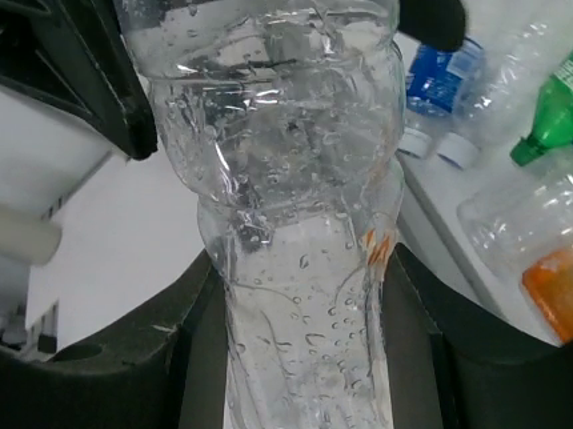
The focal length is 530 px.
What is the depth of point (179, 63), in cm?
10.5
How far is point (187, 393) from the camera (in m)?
0.086
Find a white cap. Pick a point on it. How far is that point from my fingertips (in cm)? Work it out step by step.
Where the fingertips would meet: at (308, 252), depth ~ 14.9 cm
White cap: at (456, 149), depth ~ 43.2 cm
Forward = object depth - fingertip depth = 43.2 - 14.9 = 28.3 cm
Right of the fingertips ~ 11.8 cm
Down from the fingertips ~ -4.0 cm
Straight-line distance = sqrt(forward**2 + right**2 + down**2) = sqrt(28.3**2 + 11.8**2 + (-4.0)**2) = 30.9 cm
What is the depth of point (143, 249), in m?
0.758
